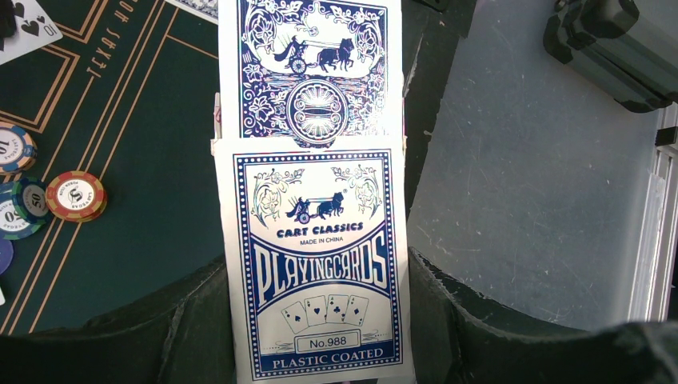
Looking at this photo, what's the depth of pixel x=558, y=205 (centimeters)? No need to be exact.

Roughly 48 centimeters.

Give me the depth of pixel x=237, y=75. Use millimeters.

Depth: 109 millimeters.

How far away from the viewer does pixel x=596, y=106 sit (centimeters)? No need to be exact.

52 centimeters from the camera.

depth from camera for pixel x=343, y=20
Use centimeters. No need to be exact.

I'd estimate 12 centimeters.

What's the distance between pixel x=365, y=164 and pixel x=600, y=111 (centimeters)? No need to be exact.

57 centimeters

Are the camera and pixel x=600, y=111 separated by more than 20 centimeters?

yep

